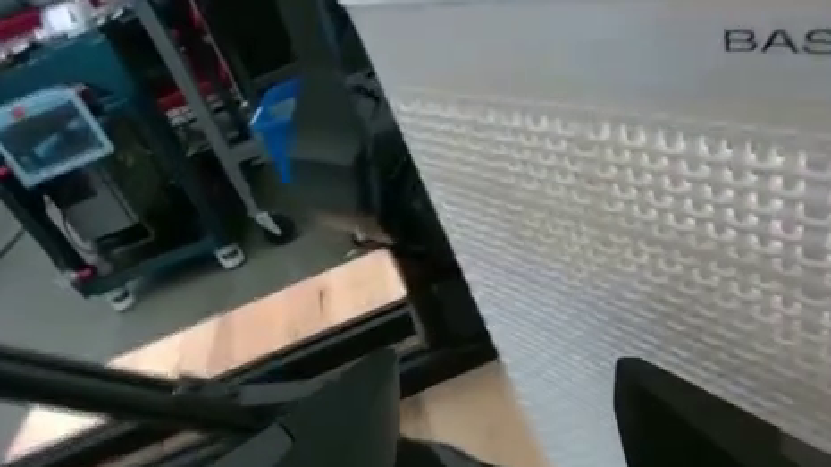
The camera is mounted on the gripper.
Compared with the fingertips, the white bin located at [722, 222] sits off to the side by 0.036 metres right.
